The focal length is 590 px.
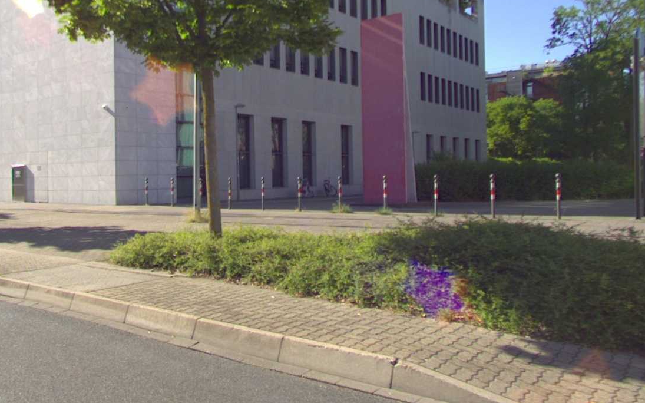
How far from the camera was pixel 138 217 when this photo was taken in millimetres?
17963

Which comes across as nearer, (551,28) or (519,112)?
(551,28)

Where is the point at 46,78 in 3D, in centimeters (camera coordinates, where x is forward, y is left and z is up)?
(2513, 1258, 545)

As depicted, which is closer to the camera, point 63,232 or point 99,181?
point 63,232

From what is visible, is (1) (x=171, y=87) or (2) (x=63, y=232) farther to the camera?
(1) (x=171, y=87)

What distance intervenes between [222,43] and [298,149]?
86.0 ft

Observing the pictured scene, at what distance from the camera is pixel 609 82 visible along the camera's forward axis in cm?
4571

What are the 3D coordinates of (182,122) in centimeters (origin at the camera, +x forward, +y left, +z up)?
(2592, 633, 345)

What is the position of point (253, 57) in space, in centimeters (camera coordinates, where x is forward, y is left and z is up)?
(814, 96, 197)

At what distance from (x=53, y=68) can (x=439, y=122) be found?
3511 centimetres

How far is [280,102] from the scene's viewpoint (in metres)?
32.5

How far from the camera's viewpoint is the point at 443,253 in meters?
6.39

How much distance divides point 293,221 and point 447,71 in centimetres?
4221

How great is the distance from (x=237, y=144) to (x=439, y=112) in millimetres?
28466

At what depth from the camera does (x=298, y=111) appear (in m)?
34.1

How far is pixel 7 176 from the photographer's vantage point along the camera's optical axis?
27.2 metres

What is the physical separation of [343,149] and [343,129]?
1.32m

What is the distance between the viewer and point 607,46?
158 ft

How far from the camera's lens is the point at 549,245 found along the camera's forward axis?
246 inches

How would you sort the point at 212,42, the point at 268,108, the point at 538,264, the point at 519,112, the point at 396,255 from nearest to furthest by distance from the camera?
the point at 538,264 → the point at 396,255 → the point at 212,42 → the point at 268,108 → the point at 519,112

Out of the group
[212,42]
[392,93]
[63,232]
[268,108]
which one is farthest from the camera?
[268,108]

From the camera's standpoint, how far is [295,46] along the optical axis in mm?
8178

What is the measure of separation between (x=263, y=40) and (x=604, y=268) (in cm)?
436
